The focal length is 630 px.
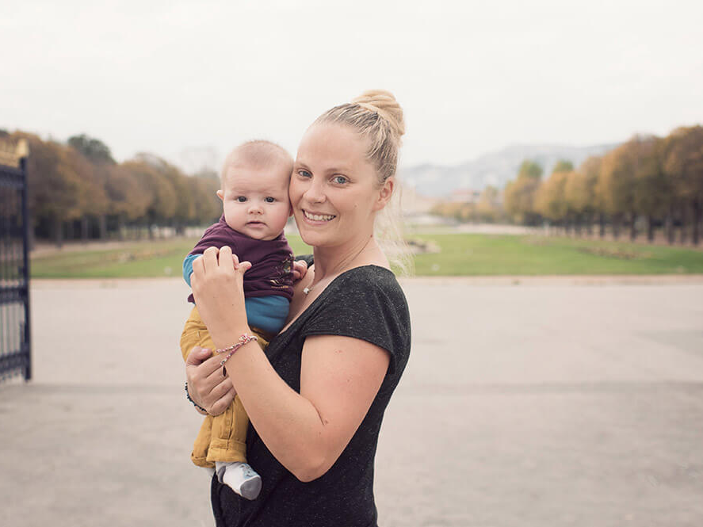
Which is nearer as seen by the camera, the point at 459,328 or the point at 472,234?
the point at 459,328

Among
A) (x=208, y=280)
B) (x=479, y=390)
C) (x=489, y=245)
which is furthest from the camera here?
(x=489, y=245)

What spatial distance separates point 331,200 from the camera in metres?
1.39

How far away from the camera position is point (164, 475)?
478 cm

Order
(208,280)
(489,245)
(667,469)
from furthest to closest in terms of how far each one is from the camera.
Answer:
(489,245) > (667,469) > (208,280)

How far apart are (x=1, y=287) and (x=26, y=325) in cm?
56

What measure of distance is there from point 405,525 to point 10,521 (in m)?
2.51

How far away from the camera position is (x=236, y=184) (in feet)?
5.06

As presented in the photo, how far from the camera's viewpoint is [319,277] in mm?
1594

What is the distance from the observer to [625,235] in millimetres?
52165

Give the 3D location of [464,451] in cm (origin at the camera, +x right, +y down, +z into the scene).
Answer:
(93, 156, 525)

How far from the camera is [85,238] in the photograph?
40.4m

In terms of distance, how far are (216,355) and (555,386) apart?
654 centimetres

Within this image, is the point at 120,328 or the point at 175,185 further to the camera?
the point at 175,185

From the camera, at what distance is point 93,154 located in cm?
5009

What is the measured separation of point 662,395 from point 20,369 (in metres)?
7.56

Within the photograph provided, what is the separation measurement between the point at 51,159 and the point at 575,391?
1293 inches

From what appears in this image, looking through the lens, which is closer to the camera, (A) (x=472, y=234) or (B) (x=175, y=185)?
(B) (x=175, y=185)

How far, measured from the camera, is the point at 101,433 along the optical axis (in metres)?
5.68

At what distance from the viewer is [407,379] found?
760 centimetres

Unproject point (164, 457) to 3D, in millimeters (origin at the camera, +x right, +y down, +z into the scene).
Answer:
(-1513, 1571, 5116)

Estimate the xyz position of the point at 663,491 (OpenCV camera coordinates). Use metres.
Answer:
(2.20, 1.61, 4.46)

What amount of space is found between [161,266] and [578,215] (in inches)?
1663
